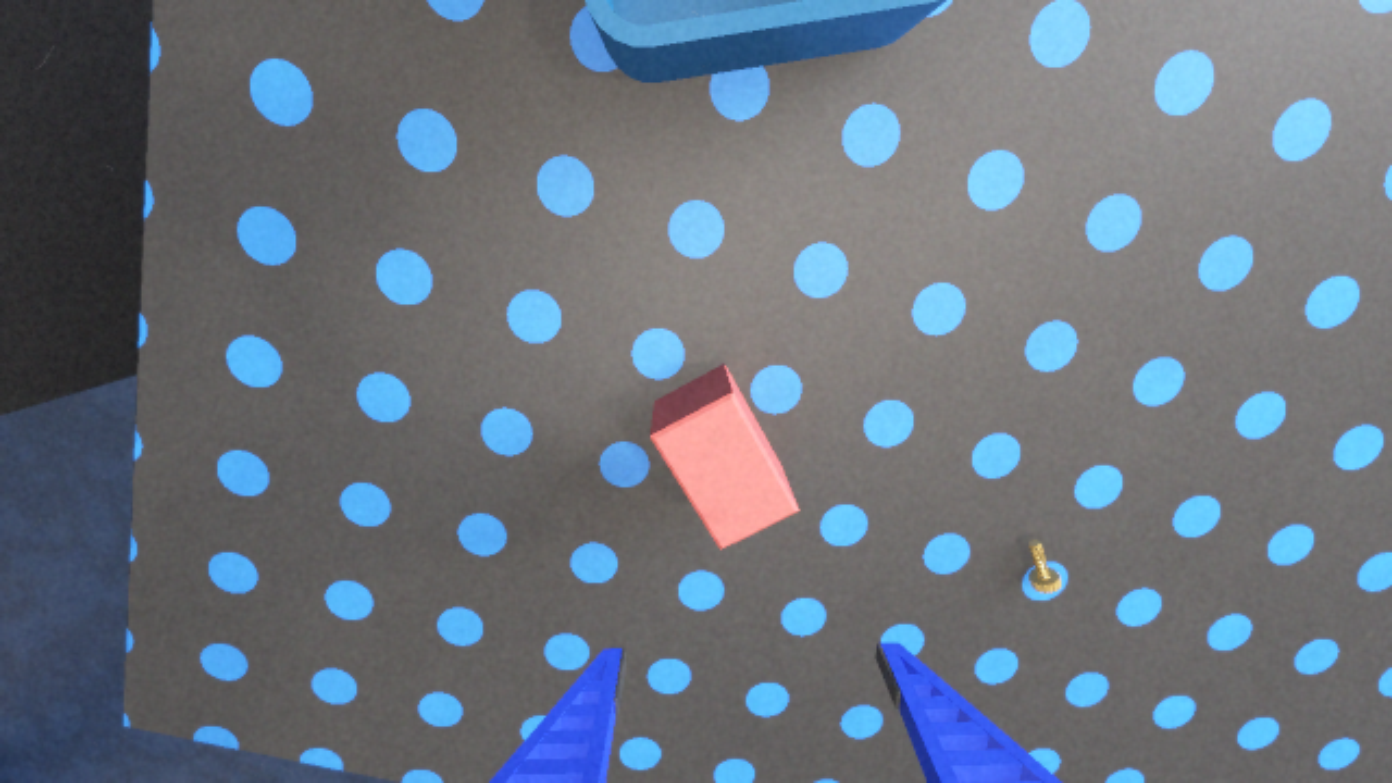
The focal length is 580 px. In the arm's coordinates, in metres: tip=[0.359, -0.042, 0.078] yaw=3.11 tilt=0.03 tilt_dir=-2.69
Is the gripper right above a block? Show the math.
Block: at (721, 457)
Where the gripper would land: (727, 509)
Gap right in the picture ≈ -0.002 m
Gap up in the picture ≈ 0.020 m
Picture right, in the arm's axes = (cos(yaw), sin(yaw)) = (cos(3.11), sin(3.11)) = (-1.000, 0.032)
Picture up, in the arm's axes = (-sin(yaw), cos(yaw)) = (-0.032, -1.000)
Move = gap right × picture right + gap up × picture up = -0.002 × (-1.000, 0.032) + 0.020 × (-0.032, -1.000) = (0.001, -0.020) m
Goal = tip + move = (0.359, -0.042) + (0.001, -0.020) = (0.360, -0.062) m
Length of the move = √(0.001² + (-0.020)²) = 0.02002 m
Lined up (within 0.02 m)? 0.02002 ≥ 0.02, so no
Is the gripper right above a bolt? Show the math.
Bolt: at (1042, 570)
Where the gripper would land: (727, 509)
Gap right in the picture ≈ 0.138 m
Gap up in the picture ≈ -0.054 m
Picture right, in the arm's axes = (cos(yaw), sin(yaw)) = (cos(3.11), sin(3.11)) = (-1.000, 0.032)
Picture up, in the arm's axes = (-sin(yaw), cos(yaw)) = (-0.032, -1.000)
Move = gap right × picture right + gap up × picture up = 0.138 × (-1.000, 0.032) + (-0.054) × (-0.032, -1.000) = (-0.136, 0.058) m
Goal = tip + move = (0.359, -0.042) + (-0.136, 0.058) = (0.223, 0.016) m
Length of the move = √((-0.136)² + 0.058²) = 0.148 m
Lined up (within 0.02 m)? 0.148 ≥ 0.02, so no
